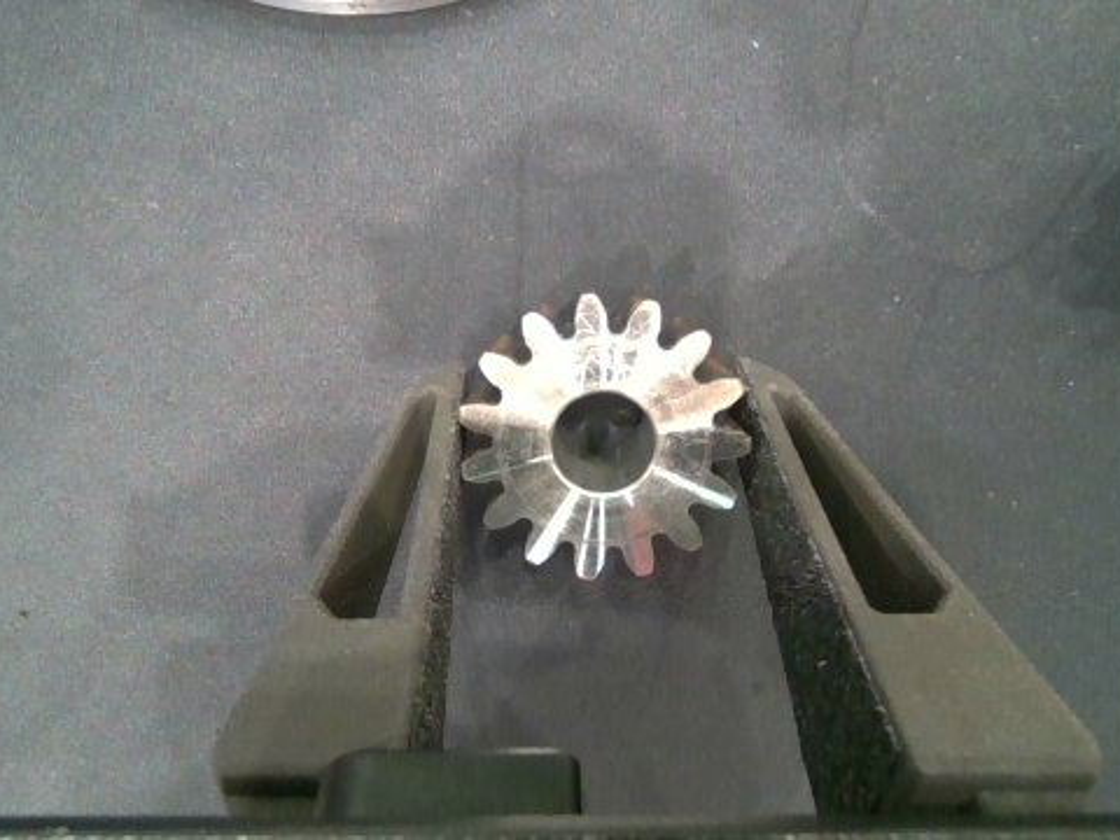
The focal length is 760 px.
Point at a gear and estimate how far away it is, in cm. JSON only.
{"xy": [612, 442], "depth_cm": 11.4}
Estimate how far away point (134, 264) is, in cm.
13.2
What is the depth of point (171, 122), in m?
0.126
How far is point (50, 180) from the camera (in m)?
0.130
